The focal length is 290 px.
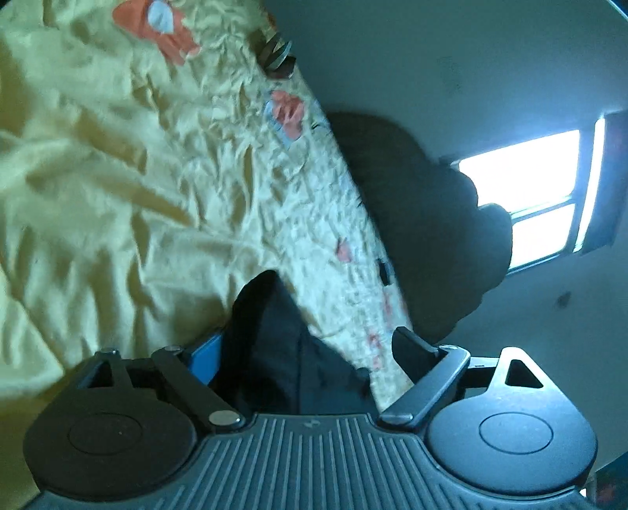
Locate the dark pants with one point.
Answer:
(283,345)

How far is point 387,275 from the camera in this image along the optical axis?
0.853 m

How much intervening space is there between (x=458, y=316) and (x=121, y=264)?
2.390 m

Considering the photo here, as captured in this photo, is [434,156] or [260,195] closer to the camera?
[260,195]

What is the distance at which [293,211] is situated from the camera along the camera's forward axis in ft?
1.068

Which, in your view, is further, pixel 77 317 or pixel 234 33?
pixel 234 33

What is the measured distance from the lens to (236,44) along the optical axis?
0.278m

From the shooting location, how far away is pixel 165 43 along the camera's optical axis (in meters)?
0.155

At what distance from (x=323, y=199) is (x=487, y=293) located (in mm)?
1970

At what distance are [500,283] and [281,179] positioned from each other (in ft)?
6.944

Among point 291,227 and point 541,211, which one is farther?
point 541,211

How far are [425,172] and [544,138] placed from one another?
72.2cm

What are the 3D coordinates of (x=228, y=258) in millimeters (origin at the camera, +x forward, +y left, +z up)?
(191, 55, 2)

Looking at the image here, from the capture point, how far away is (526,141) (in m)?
1.061

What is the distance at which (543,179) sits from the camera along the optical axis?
1230 millimetres

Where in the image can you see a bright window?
(522, 196)

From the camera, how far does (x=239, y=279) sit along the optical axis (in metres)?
0.198

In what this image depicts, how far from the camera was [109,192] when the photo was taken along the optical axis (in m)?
0.111

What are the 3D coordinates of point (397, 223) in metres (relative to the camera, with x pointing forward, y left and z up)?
(1.420, -0.433, 0.186)

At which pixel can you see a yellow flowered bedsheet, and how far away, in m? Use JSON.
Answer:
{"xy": [118, 177], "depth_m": 0.115}
